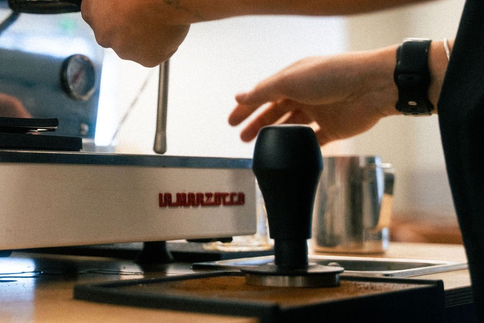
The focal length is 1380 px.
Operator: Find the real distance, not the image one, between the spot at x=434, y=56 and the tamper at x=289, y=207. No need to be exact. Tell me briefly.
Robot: Roughly 29cm in a straight line.
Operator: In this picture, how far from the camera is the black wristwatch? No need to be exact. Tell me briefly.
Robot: Roughly 111cm.
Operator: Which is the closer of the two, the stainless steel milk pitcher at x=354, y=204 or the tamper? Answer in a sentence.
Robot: The tamper is closer to the camera.
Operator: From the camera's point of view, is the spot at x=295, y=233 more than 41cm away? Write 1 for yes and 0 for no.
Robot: 1
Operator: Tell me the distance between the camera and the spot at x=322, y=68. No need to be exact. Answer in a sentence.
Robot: That's 114cm.
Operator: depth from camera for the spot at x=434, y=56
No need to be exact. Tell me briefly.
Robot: 111cm.
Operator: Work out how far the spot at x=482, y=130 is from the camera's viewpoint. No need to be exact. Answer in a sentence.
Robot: It's about 85cm away.
